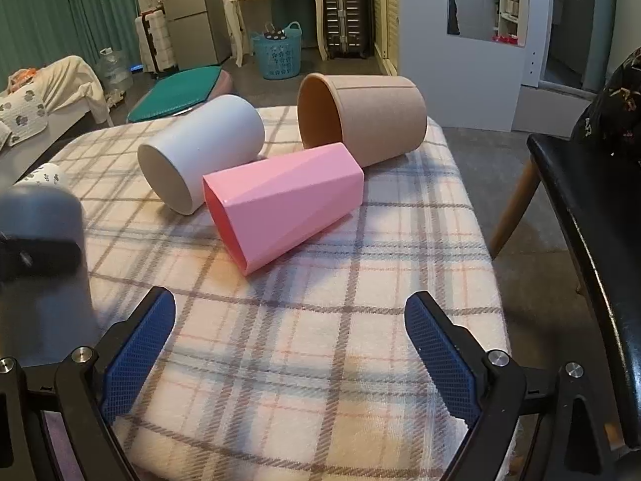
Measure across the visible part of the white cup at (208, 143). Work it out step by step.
Actual size ≈ 11.3 cm
Edge pixels: (153, 190), (253, 106)
Size in pixels = sqrt((253 - 153)^2 + (190 - 106)^2) = 131 px
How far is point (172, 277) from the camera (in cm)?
20.3
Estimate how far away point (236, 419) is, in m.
0.127
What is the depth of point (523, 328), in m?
0.588
